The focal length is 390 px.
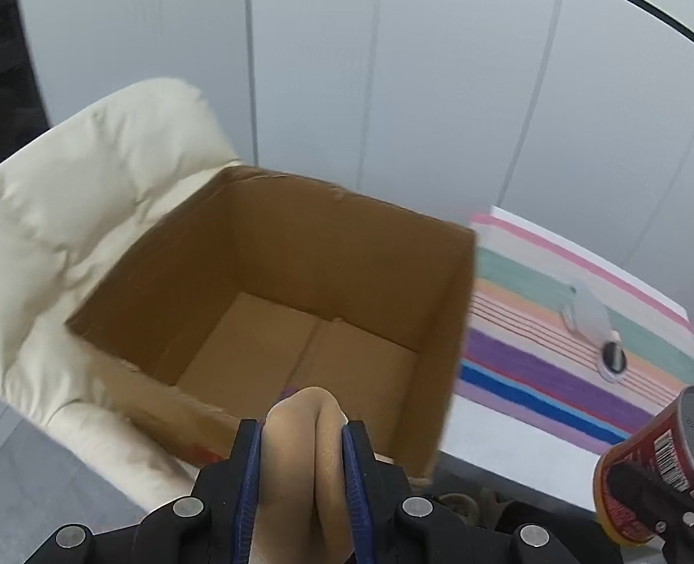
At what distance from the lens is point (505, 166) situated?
105.4cm

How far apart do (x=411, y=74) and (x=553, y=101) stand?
0.40m

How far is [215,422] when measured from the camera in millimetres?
229

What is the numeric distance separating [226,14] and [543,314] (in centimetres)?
114.2

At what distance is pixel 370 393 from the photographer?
0.48 metres

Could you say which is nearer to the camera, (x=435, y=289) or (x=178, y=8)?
(x=435, y=289)

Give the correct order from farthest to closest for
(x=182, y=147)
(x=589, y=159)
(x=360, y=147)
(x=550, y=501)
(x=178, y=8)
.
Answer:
1. (x=360, y=147)
2. (x=589, y=159)
3. (x=178, y=8)
4. (x=182, y=147)
5. (x=550, y=501)

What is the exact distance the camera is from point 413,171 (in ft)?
3.95

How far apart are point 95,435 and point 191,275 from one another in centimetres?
21.2

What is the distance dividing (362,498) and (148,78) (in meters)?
1.05

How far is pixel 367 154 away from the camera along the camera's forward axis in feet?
4.06

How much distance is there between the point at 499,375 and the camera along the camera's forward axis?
478mm

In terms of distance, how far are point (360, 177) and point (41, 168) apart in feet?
3.49

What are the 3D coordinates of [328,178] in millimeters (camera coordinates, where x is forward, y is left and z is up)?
(1366, 58, 368)

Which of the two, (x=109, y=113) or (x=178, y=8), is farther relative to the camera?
(x=178, y=8)

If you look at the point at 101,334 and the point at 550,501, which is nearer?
the point at 101,334

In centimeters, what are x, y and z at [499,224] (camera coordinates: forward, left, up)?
(71.4, -29.5, 11.5)

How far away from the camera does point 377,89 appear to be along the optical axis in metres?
1.07

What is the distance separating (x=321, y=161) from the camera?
133.1cm

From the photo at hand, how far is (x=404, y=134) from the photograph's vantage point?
1.14 m

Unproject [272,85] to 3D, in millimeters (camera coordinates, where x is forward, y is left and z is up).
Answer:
(1199, 229, 673)

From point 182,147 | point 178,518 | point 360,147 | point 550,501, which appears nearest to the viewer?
point 178,518

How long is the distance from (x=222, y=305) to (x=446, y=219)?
3.024 feet
